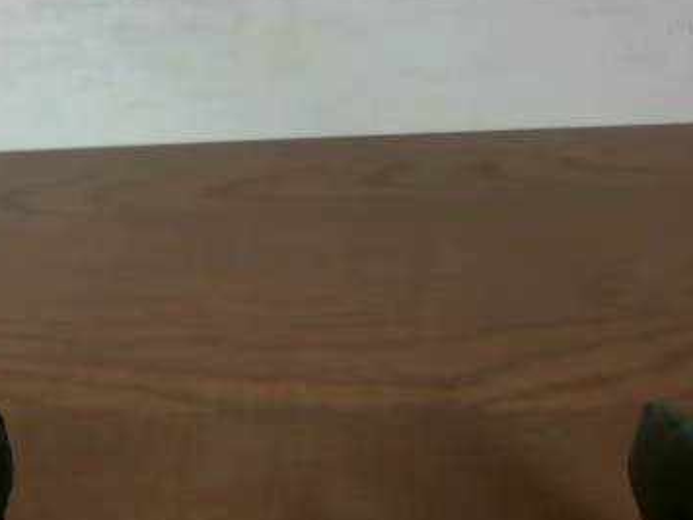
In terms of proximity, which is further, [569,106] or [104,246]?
[569,106]

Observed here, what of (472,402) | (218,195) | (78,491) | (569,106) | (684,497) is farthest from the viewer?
(569,106)

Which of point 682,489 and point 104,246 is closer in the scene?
point 682,489

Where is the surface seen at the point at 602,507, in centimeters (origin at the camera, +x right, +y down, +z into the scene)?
(10.8, 10.4, 27.7)

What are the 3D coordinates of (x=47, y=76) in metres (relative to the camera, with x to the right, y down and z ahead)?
(-0.286, -0.175, 0.580)

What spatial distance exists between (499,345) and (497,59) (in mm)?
308

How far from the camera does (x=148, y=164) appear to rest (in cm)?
57.9

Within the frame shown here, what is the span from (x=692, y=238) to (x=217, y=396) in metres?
0.332

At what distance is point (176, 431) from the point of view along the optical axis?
318 mm

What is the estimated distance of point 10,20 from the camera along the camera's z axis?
1.809 feet

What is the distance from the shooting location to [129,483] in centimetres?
29.3

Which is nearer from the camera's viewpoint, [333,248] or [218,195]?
[333,248]

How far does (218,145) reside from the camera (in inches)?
24.02

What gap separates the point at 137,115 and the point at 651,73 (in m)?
0.478

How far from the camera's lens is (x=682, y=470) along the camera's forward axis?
0.280 ft

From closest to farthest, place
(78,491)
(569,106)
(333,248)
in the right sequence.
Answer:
(78,491)
(333,248)
(569,106)

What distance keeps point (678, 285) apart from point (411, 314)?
166 mm

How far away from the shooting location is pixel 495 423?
316 millimetres

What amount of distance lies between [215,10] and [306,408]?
0.379 metres

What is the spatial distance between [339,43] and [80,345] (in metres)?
0.343

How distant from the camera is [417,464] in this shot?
298 mm

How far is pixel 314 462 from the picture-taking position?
0.300 meters

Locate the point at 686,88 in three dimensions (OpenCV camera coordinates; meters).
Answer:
(0.306, -0.155, 0.576)
